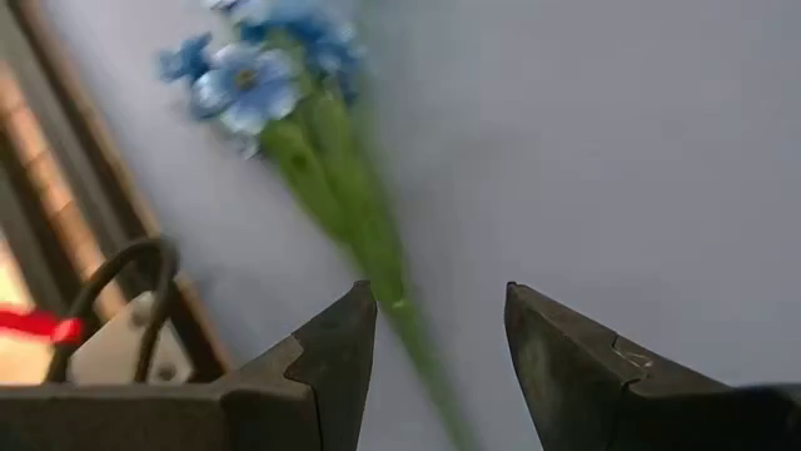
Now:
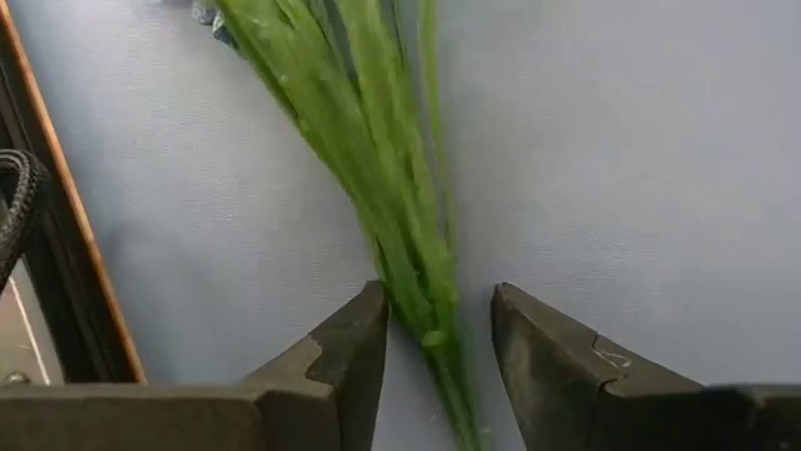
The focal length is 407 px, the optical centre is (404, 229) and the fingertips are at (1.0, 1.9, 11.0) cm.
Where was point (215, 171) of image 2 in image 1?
[260, 232]
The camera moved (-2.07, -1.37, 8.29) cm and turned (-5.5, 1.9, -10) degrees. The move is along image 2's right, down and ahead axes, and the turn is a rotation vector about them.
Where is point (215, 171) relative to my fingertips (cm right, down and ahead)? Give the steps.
Same point in image 1: (260, 232)
Lens distortion: small
With the camera's turn undone = (260, 232) rotated by (5.5, -1.9, 10) degrees = (249, 166)
Parallax in x = 249 − 215 = 34 px
Pixels from centre = 249 − 404 = -155 px
Depth = (focal length × move right − pixels from centre × move ahead) ÷ parallax = (407 × (-2.07) − (-155) × 8.29) ÷ 34 = (-842.49 − (-1284.95)) ÷ 34 = 442.46 ÷ 34 = 13.0 cm
Right of the camera = (x − centre x) × depth ÷ focal length = (215 − 404) × 13.0 ÷ 407 = -6.0 cm
Down from the camera = (y − centre y) × depth ÷ focal length = (171 − 229) × 13.0 ÷ 407 = -1.9 cm
From the fingertips = (right, down, depth) − fingertips = (-6.0, -1.9, 13.0) − (1.0, 1.9, 11.0) = (-7.0, -3.8, 2.0) cm
Between the fingers? no
